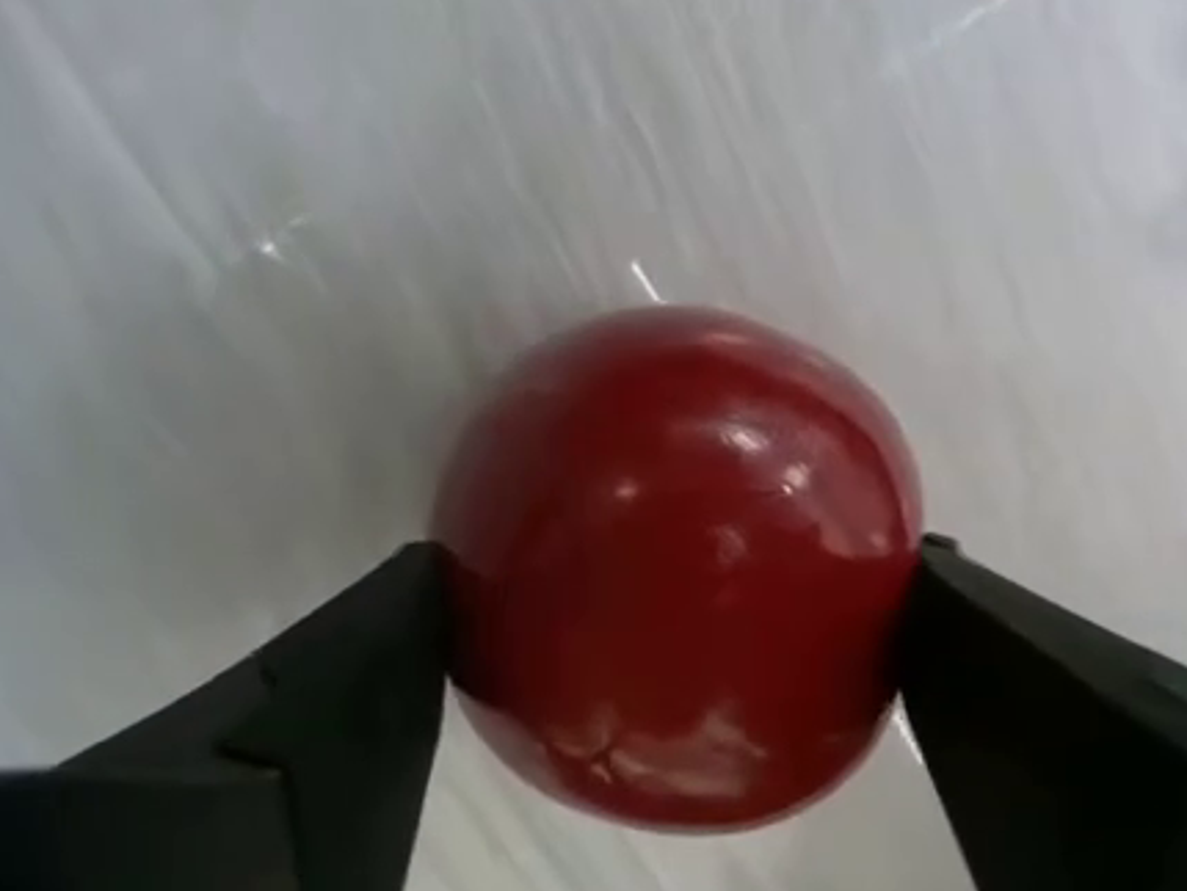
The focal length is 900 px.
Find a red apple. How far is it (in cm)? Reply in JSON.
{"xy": [677, 566], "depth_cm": 8.9}
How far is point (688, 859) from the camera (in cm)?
15.4
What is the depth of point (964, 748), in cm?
8.7
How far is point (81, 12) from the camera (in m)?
0.123
